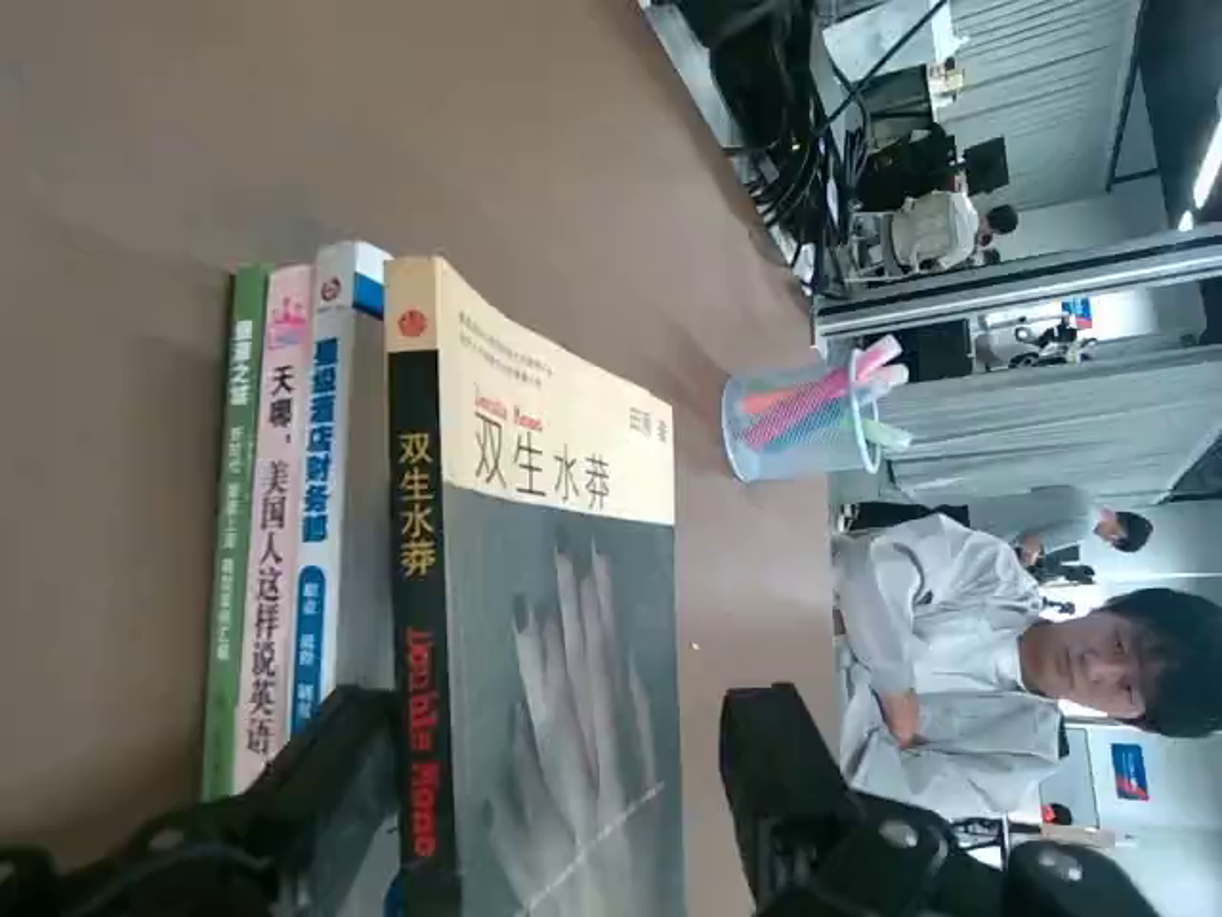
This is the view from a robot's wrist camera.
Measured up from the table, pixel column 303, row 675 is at 36 millimetres.
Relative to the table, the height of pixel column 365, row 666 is 45 millimetres.
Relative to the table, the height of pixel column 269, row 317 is 16 millimetres.
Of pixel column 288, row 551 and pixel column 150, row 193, pixel column 288, row 551 is higher.
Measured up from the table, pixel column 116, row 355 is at 0 millimetres.
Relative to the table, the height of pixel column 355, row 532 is 45 millimetres.
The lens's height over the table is 180 millimetres.
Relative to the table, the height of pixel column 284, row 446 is 24 millimetres.
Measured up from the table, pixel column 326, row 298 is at 38 millimetres.
